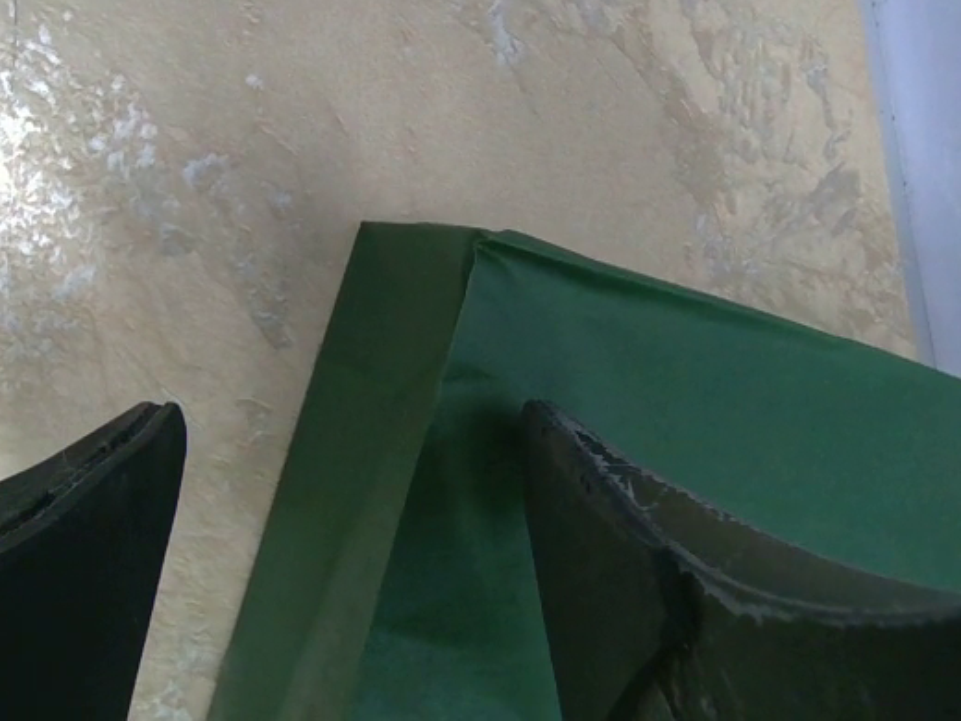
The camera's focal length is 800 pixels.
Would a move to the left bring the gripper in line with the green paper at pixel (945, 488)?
no
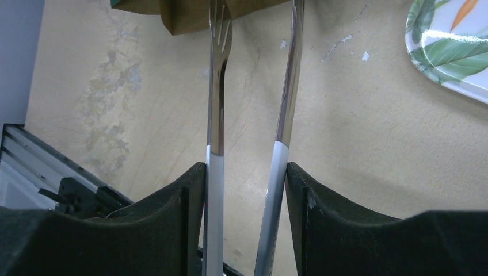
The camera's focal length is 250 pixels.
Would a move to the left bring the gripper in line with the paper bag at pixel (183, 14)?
yes
